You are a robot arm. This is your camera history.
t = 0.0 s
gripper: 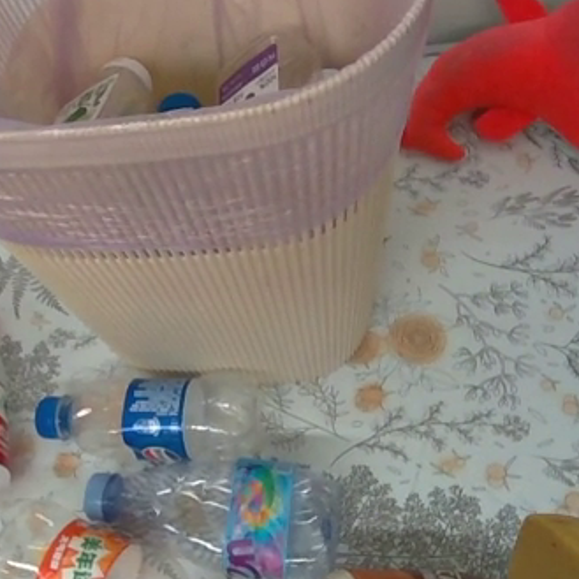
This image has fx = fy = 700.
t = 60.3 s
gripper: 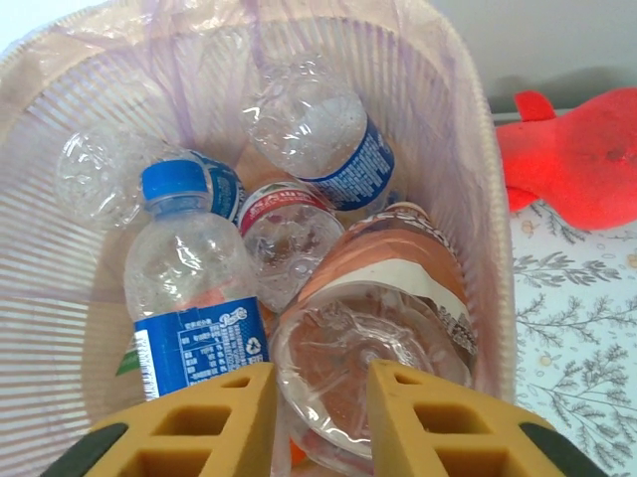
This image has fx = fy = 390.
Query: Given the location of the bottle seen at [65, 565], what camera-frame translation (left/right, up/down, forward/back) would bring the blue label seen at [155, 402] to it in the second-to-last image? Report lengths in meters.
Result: 0.049 m left / 0.090 m down / 0.043 m back
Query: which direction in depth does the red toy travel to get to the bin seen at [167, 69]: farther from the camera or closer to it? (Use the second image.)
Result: closer
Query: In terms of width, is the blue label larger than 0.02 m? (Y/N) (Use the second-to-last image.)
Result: Y
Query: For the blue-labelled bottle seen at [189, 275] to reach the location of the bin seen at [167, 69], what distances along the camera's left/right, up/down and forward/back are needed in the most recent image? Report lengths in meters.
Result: 0.032 m left / 0.114 m up / 0.055 m forward
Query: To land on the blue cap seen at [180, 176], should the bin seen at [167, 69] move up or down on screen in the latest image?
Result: down
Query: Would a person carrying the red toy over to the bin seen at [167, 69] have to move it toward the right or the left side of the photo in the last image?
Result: left
